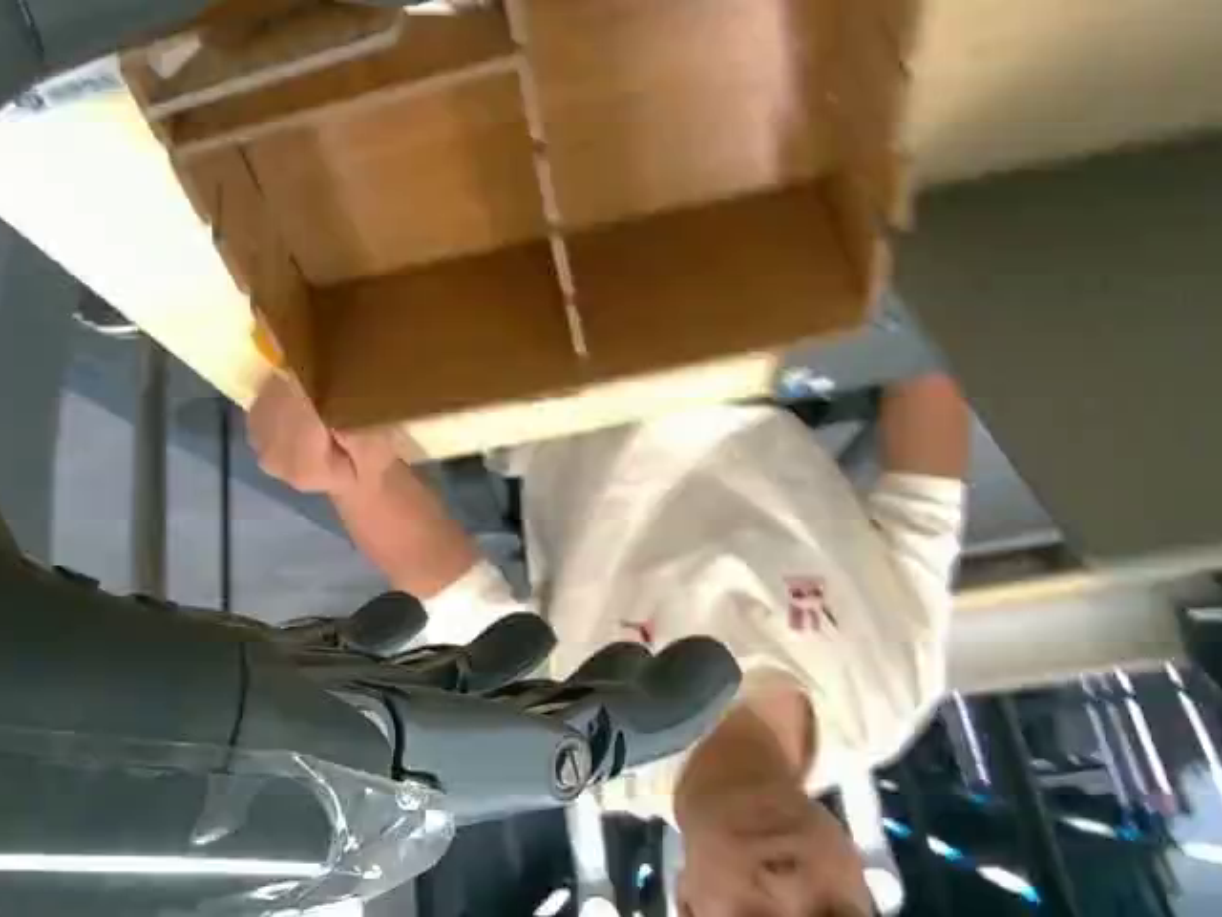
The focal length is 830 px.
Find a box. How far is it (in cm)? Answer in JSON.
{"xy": [443, 180], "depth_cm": 27.4}
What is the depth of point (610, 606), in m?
0.859
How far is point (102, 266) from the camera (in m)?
0.401
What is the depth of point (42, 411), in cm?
132.6
